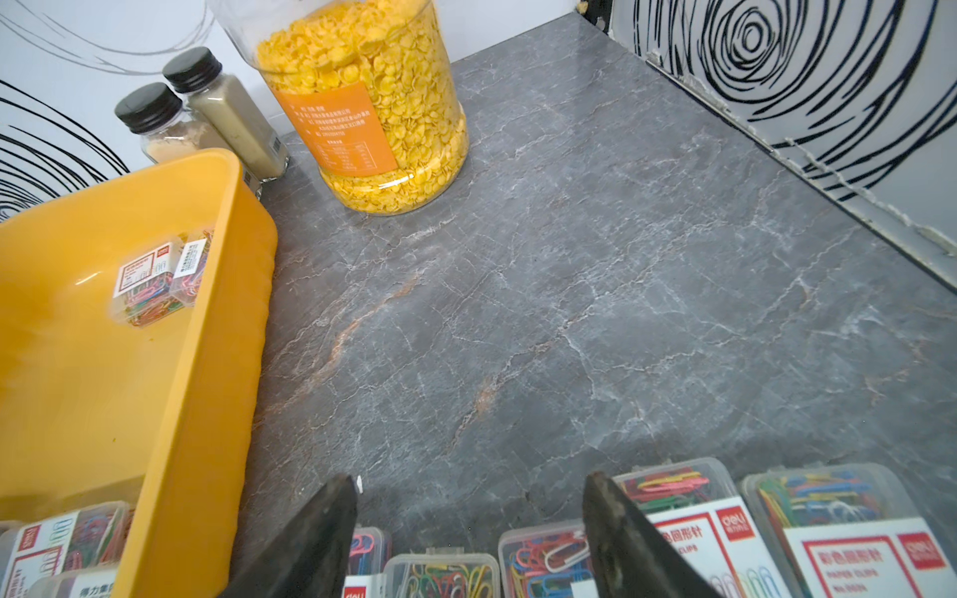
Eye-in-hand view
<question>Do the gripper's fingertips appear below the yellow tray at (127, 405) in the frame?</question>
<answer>yes</answer>
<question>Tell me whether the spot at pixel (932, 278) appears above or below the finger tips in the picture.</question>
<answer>above</answer>
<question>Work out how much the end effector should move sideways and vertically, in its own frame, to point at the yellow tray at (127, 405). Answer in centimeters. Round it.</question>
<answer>25 cm left, 9 cm down</answer>
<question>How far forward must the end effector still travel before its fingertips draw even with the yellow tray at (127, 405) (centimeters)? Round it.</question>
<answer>12 cm</answer>
